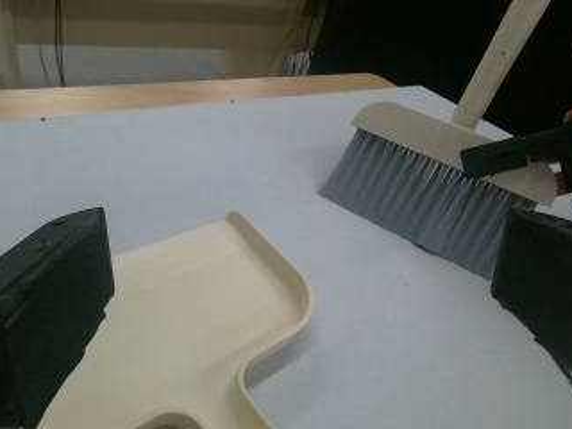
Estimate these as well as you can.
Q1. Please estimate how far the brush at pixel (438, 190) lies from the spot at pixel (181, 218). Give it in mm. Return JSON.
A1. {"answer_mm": 204}

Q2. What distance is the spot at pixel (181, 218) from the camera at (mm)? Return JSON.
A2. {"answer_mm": 272}

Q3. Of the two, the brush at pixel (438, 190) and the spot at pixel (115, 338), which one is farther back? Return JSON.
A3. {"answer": "brush at pixel (438, 190)"}

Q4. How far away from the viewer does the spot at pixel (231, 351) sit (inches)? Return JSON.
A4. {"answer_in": 8.0}

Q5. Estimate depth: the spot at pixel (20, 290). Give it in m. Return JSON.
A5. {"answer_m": 0.058}

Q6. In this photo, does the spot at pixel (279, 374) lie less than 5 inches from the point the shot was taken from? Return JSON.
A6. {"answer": false}

